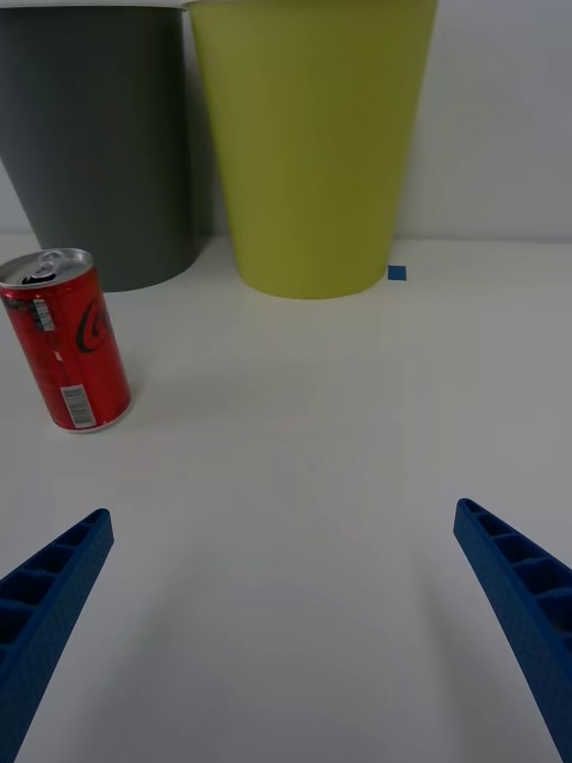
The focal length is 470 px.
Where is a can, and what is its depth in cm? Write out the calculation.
Location: (66, 340)
Edge pixels: (38, 252), (91, 430)
Apparent size = √((91 − 38)² + (430 − 252)²) = 186 px
Physical size ≈ 11.0 cm
Distance = focal length × physical size ÷ apparent size = 470 × 11.0 ÷ 186 = 27.8 cm
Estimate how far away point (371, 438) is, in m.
0.288
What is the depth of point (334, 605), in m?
0.204
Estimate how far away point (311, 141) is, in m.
0.350
